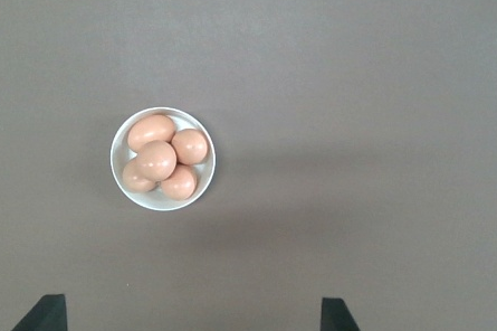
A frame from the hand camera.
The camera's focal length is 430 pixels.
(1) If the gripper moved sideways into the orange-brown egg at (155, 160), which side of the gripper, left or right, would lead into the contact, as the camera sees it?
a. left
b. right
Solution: a
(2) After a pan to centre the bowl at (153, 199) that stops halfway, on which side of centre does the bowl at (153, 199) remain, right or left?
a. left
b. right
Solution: a
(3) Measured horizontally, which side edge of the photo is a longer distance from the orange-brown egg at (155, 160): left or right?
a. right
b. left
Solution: a
